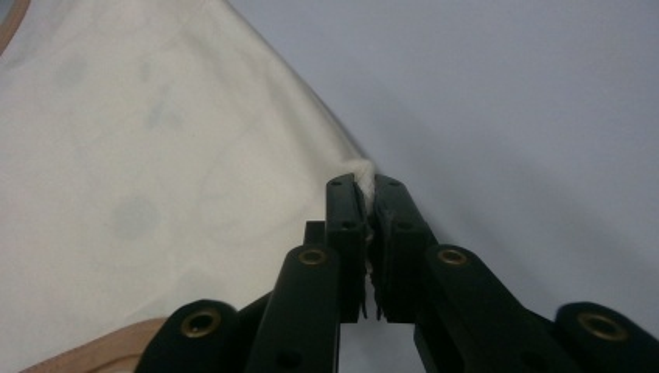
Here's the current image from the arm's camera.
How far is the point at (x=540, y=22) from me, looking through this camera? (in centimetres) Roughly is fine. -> About 18 cm.
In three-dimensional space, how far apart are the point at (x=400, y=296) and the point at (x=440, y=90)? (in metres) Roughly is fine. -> About 0.12 m.
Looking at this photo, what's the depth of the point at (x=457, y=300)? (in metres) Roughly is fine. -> About 0.06 m.
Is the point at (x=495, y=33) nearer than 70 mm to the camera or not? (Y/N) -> N.
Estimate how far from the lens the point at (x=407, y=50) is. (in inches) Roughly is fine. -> About 7 in.
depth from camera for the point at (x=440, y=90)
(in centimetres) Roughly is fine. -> About 16 cm.
